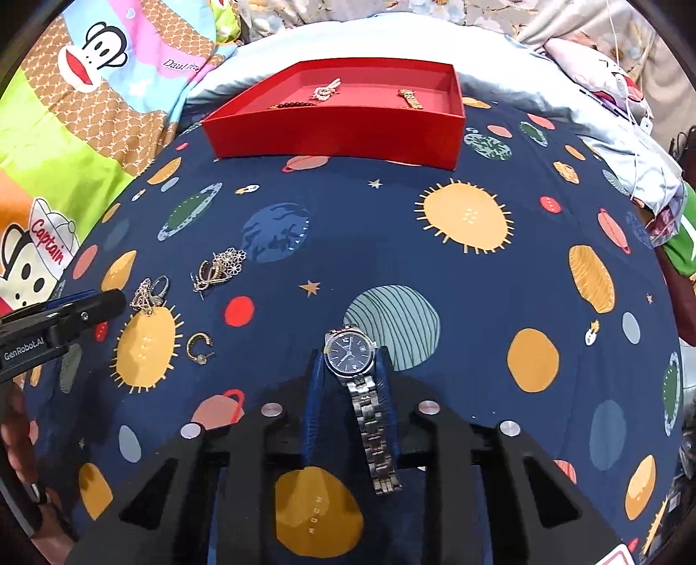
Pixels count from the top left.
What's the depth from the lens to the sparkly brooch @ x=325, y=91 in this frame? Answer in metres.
Estimated at 0.293 m.

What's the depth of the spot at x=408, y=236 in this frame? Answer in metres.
Estimated at 0.161 m.

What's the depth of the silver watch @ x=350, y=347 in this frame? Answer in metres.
Estimated at 0.120 m.

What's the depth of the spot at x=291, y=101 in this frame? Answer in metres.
Estimated at 0.306 m.

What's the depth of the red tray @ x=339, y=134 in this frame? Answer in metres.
Estimated at 0.191 m.

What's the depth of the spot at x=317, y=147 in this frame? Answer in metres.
Estimated at 0.208 m.

